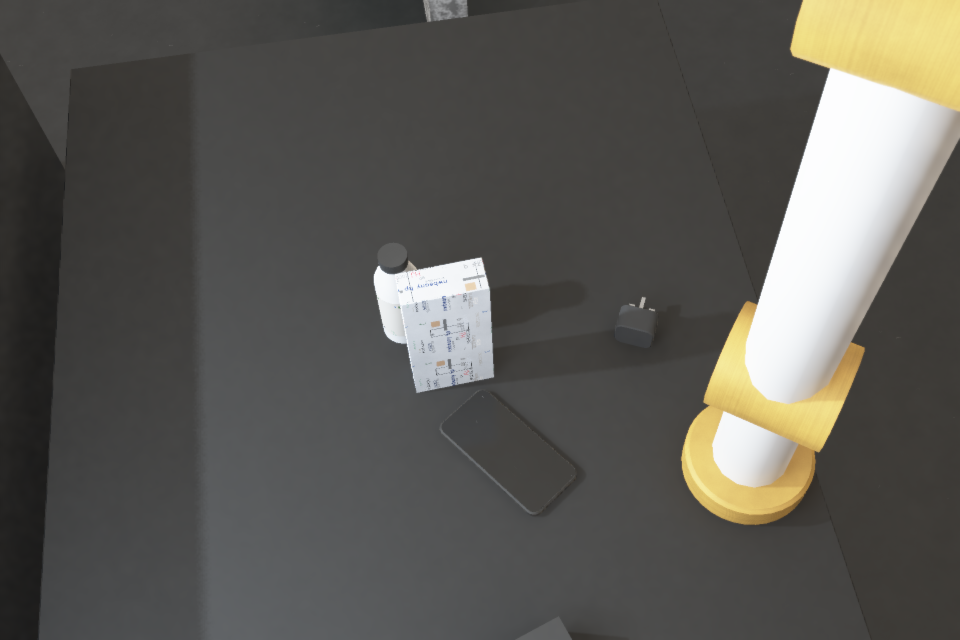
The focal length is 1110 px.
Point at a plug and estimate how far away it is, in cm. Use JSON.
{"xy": [636, 325], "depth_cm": 117.3}
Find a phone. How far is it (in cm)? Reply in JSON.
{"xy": [508, 452], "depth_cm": 113.0}
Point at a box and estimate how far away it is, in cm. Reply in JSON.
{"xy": [447, 323], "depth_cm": 107.2}
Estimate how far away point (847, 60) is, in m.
0.50
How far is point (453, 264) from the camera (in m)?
1.05
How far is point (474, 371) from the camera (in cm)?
116.5
